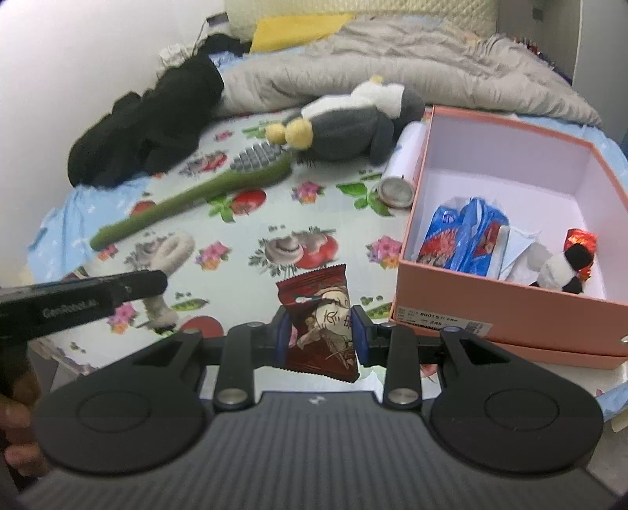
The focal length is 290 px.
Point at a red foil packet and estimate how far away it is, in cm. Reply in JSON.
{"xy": [314, 298], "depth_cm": 15.0}
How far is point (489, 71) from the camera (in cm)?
69.0
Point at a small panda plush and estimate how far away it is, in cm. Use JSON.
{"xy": [559, 273], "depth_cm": 23.5}
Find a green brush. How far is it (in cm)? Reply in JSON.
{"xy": [260, 165], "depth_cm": 49.0}
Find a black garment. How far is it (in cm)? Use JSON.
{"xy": [151, 132], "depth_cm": 58.9}
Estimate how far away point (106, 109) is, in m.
1.198
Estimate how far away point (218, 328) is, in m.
0.329
